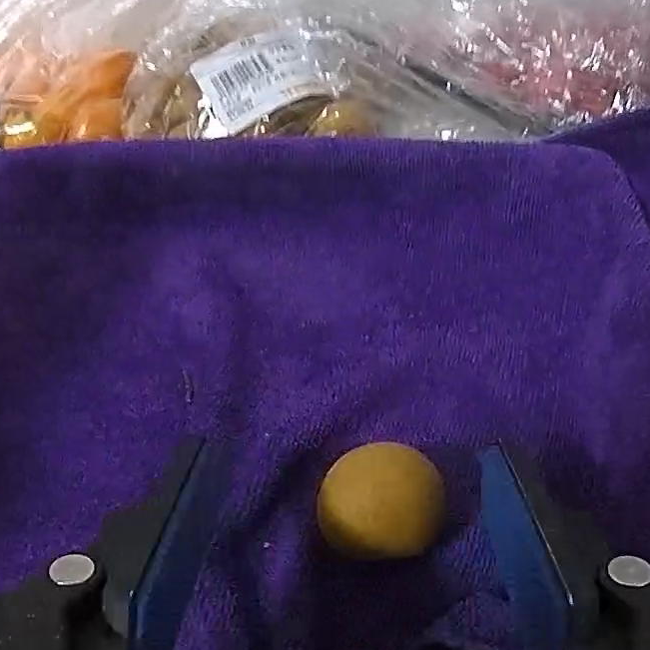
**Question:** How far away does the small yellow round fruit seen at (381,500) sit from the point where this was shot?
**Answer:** 4.7 inches

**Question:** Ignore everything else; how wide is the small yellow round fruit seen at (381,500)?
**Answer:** 1.1 inches

